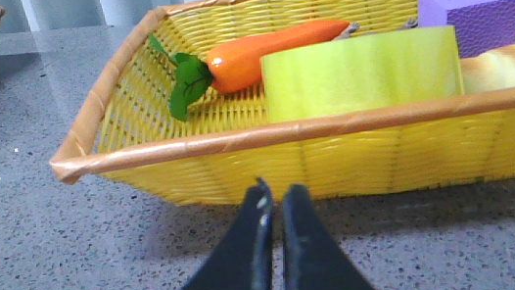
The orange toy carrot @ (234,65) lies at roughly 380 mm from the camera.
